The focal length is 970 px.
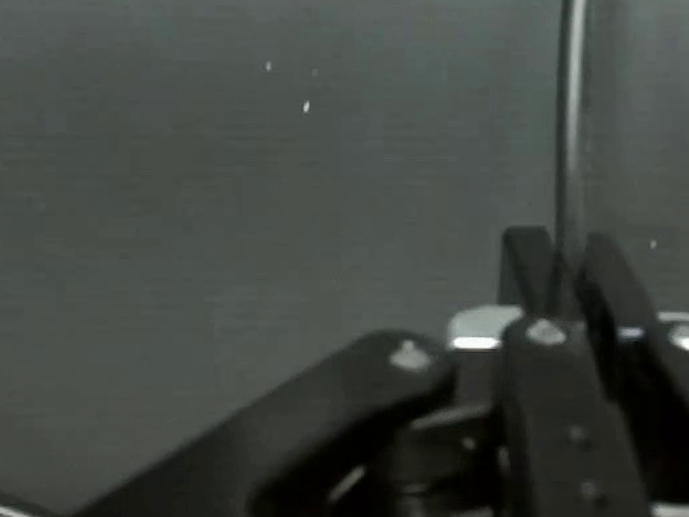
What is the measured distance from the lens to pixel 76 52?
24.2cm

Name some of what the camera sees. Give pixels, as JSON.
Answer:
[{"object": "cord", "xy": [573, 54]}]

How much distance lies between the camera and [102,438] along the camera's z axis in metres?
0.273

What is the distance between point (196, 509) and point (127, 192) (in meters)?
0.164

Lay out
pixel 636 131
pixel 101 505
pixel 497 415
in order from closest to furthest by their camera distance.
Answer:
pixel 101 505 → pixel 497 415 → pixel 636 131

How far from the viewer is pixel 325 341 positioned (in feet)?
0.800

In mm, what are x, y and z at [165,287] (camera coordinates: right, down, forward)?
(-46, 7, 253)

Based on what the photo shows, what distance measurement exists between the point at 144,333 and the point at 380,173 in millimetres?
79

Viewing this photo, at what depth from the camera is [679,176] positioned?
8.16 inches

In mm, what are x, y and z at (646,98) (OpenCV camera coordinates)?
(65, -34, 204)

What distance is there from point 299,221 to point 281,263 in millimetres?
12

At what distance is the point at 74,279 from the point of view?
10.28 inches

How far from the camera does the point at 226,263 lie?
24.6 centimetres

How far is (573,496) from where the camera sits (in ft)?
0.295

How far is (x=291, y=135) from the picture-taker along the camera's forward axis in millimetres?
231

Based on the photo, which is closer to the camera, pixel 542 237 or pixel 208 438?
pixel 208 438

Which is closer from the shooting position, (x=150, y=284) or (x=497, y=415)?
(x=497, y=415)

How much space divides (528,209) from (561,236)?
0.053m
